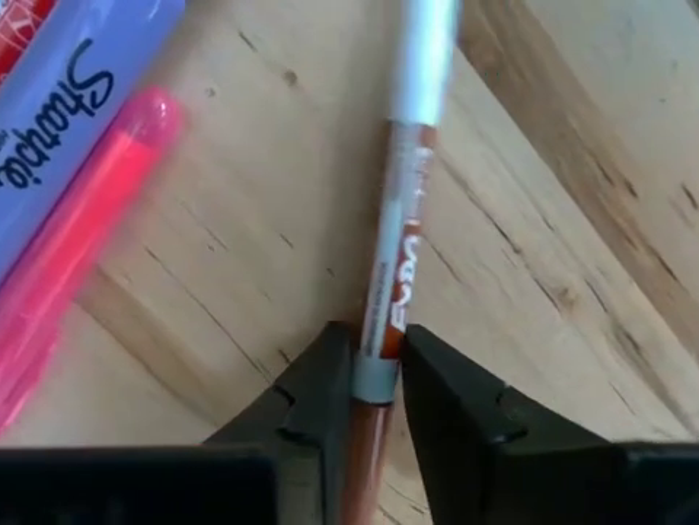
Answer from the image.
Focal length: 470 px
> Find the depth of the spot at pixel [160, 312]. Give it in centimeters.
10.4 centimeters.
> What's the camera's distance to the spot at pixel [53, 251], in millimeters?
90 millimeters.
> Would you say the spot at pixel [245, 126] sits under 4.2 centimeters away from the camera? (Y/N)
N.
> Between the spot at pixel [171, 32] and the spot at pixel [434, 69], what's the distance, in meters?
0.052 meters.
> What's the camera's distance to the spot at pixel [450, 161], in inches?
4.1 inches.
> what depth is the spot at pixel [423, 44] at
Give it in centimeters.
9.3 centimeters.
